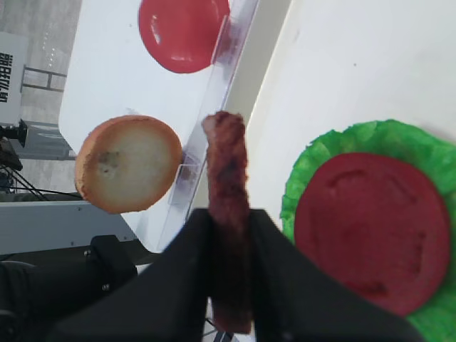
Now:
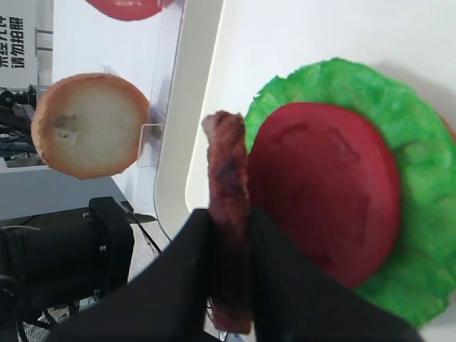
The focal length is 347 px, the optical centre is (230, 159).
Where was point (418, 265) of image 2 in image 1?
out of view
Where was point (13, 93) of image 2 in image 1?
[3, 127]
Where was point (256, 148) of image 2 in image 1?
[309, 191]
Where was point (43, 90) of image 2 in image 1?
[34, 126]
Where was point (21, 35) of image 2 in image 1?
[8, 71]
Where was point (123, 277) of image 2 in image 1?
hidden
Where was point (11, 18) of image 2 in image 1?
[1, 54]
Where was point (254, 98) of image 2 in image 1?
[307, 147]
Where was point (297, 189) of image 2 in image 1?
[351, 226]
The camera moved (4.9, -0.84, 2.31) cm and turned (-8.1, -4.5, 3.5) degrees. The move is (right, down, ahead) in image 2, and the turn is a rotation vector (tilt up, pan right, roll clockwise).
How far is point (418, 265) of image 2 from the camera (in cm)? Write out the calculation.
Same point in image 1: out of view, so can't triangulate
Estimated depth ≈ 12.3 cm
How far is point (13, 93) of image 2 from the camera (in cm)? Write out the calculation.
Same point in image 1: (3, 127)
Lens distortion: small
Without the rotation = (3, 127) rotated by (8.1, 4.5, -3.5) degrees = (33, 92)
Disparity in x = 33 - 13 = 20 px
Pixels from centre = 33 - 230 = -197 px
Depth = (focal length * move right - pixels from centre * move ahead) / disparity = (347 * 4.9 - (-197) * 2.31) / 20 = (1700.3 - (-455.07)) / 20 = 2155.37 / 20 = 107.8 cm
